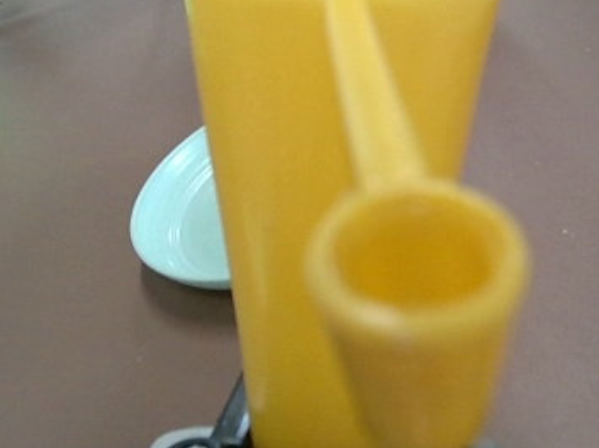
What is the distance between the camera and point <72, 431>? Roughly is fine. 37 cm.
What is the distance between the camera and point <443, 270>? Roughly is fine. 8 cm.
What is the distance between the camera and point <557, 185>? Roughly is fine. 36 cm.
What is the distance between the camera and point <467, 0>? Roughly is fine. 8 cm.
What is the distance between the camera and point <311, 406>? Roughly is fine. 11 cm.
